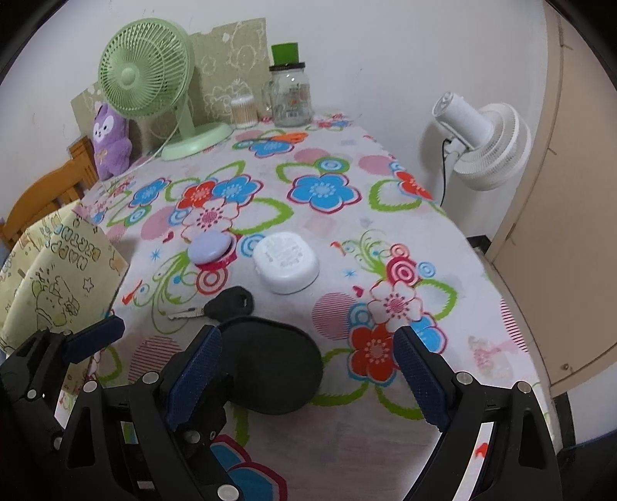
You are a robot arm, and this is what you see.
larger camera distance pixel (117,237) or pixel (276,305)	pixel (117,237)
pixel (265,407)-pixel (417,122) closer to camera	pixel (265,407)
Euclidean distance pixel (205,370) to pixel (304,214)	17.9 cm
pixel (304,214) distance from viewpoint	23.4 cm
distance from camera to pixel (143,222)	26.1 cm
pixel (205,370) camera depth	8.9 cm
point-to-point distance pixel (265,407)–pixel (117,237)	29.6 cm
